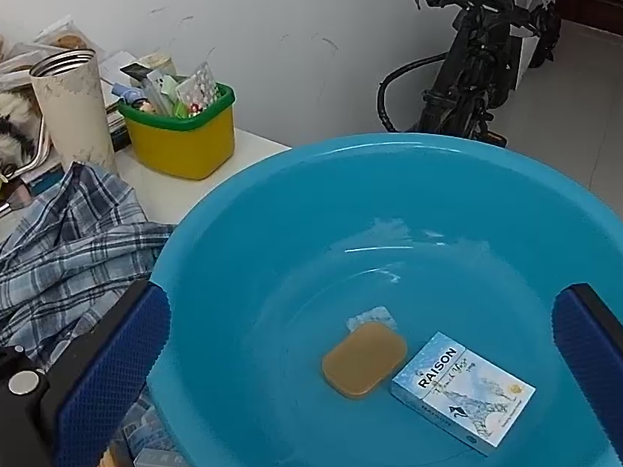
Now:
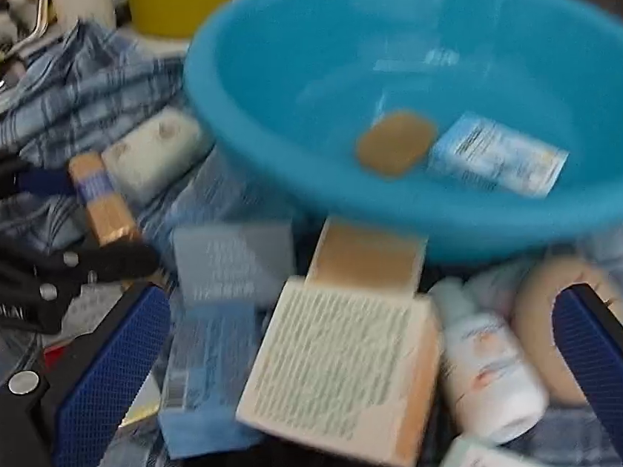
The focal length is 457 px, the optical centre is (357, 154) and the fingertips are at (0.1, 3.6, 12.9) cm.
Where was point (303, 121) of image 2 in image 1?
[271, 326]
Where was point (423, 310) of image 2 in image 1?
out of view
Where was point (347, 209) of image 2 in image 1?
out of view
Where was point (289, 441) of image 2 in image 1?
out of view
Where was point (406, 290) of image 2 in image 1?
out of view
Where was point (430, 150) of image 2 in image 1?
[394, 376]
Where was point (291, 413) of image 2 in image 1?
out of view
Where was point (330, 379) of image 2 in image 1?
out of view
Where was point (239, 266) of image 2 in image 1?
out of view
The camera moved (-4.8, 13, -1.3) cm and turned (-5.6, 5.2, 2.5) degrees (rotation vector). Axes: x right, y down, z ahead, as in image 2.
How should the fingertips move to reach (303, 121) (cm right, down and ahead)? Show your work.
In image 1: (271, 326)
Lens distortion: small
With the camera's turn undone = (271, 326) rotated by (5.6, -5.2, -2.5) degrees = (237, 284)
Disparity in y = 284 - 121 = 163 px
Pixels from centre = 284 - 154 = 130 px
Depth = (focal length · move down - pixels from centre · move ahead) / disparity = (457 · 13 - 130 · (-1.3)) / 163 = (5941 - (-169)) / 163 = 6110 / 163 = 37.5 cm
Right of the camera = (x - centre x) · depth / focal length = (303 - 357) · 37.5 / 457 = -4.4 cm
Down from the camera = (y - centre y) · depth / focal length = (121 - 154) · 37.5 / 457 = -2.7 cm
Offset = (right, down, depth) - fingertips = (-4.4, -2.7, 37.5) - (0.1, 3.6, 12.9) = (-4.5, -6.3, 24.6) cm
Between the fingers? no
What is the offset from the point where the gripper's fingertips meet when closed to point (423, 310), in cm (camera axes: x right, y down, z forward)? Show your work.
In image 1: out of view, so can't triangulate
Depth by eye ≈ 14.8 cm
Right of the camera ≈ 2.2 cm
Down from the camera ≈ 5.3 cm
Offset = (right, down, depth) - fingertips = (2.2, 5.3, 14.8) - (0.1, 3.6, 12.9) = (2.1, 1.7, 1.9) cm
Between the fingers? no
